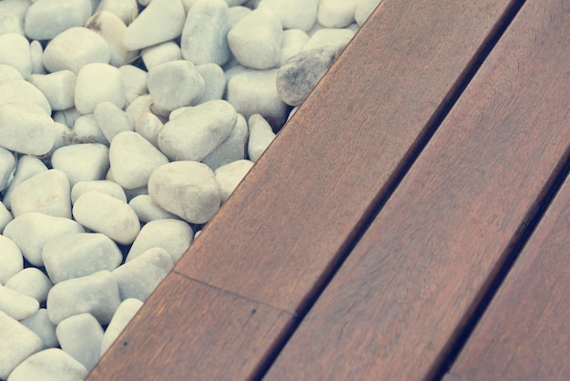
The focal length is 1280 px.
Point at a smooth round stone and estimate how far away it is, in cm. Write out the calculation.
Location: (198, 130)
Endpoints: (161, 150), (235, 109)
Span in the image = √((235 − 161)² + (150 − 109)²) = 85 px
True span ≈ 5.5 cm
Depth = focal length × true span / span in the image = 1280 × 5.5 / 85 = 82.8 cm
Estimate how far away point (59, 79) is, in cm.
88.5
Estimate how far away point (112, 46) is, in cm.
93.0
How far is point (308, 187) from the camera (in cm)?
71.4
